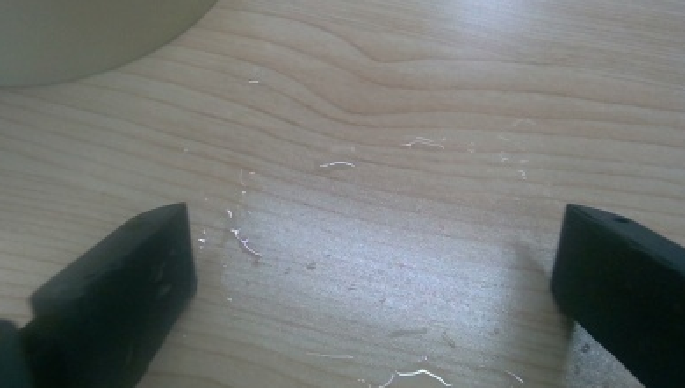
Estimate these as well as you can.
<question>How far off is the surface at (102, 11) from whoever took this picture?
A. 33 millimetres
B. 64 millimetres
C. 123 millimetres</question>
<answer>C.</answer>
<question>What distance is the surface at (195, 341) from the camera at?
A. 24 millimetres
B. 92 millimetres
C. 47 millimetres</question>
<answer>B.</answer>
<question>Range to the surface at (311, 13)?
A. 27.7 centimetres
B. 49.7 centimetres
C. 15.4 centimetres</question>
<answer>C.</answer>
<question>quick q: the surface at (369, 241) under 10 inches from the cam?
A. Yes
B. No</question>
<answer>A.</answer>
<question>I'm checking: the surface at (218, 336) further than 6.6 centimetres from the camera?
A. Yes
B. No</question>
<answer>A.</answer>
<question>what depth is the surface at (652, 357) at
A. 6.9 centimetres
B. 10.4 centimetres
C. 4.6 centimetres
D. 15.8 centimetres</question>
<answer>A.</answer>
